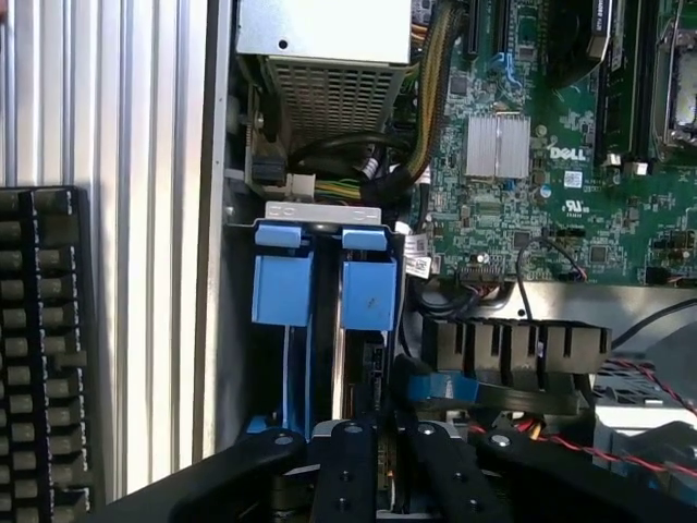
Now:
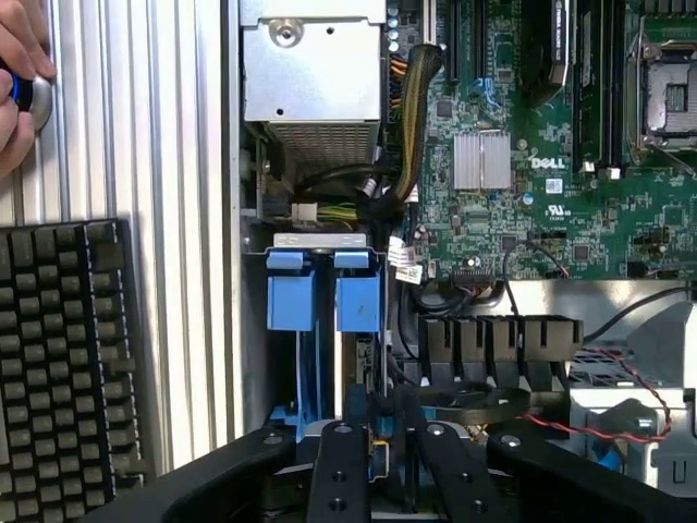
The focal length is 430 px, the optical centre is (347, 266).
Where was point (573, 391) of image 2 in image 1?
[598, 409]
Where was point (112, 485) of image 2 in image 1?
[50, 500]
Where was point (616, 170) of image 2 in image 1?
[643, 165]
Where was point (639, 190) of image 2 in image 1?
[663, 189]
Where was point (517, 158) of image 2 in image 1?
[535, 146]
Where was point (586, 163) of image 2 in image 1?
[611, 156]
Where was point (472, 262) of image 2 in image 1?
[481, 258]
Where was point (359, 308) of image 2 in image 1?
[370, 301]
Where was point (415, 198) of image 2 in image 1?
[427, 180]
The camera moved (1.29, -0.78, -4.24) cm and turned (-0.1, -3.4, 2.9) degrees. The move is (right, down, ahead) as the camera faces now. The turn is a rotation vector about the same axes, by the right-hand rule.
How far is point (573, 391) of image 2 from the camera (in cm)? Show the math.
In image 1: (598, 409)
Lens distortion: small
With the camera's turn undone = (598, 409) rotated by (0.1, 3.4, -2.9) degrees = (641, 400)
Parallax in x = 641 - 573 = 68 px
Pixels from centre = 641 - 347 = 294 px
Depth = (focal length * move right - pixels from centre * move ahead) / parallax = (430 * 1.29 - 294 * (-4.24)) / 68 = (554.7 - (-1246.56)) / 68 = 1801.26 / 68 = 26.5 cm
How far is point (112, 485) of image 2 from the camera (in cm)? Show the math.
In image 1: (50, 500)
Lens distortion: small
With the camera's turn undone = (50, 500) rotated by (0.1, 3.4, -2.9) degrees = (98, 504)
Parallax in y = 504 - 485 = 19 px
Pixels from centre = 504 - 266 = 238 px
Depth = (focal length * move down - pixels from centre * move ahead) / parallax = (430 * (-0.78) - 238 * (-4.24)) / 19 = (-335.4 - (-1009.12)) / 19 = 673.72 / 19 = 35.5 cm
